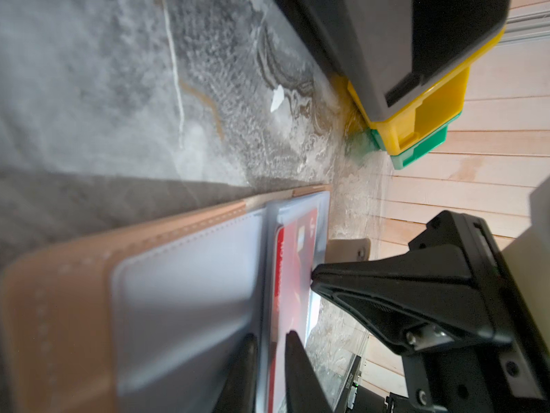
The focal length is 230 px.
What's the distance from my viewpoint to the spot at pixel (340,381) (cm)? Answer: 36.2 centimetres
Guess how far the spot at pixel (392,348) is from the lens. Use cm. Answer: 15.1 centimetres
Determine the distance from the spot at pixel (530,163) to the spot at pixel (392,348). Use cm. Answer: 69.8 centimetres
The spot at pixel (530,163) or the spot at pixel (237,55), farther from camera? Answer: The spot at pixel (530,163)
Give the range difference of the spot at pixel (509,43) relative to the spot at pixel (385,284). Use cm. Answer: 46.0 centimetres
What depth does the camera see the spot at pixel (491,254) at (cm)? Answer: 13.5 centimetres
